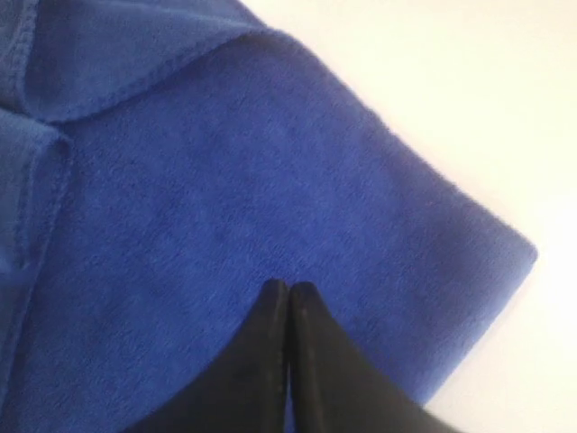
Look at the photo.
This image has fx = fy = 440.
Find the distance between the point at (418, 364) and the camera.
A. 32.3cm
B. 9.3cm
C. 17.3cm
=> C. 17.3cm
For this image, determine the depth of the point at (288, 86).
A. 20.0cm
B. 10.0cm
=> A. 20.0cm
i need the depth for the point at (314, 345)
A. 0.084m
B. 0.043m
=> A. 0.084m
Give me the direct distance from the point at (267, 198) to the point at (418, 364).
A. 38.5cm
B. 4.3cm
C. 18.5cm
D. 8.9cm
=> D. 8.9cm
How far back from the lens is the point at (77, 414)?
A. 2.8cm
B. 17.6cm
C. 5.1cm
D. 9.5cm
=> B. 17.6cm
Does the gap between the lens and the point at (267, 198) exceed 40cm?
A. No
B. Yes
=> A. No
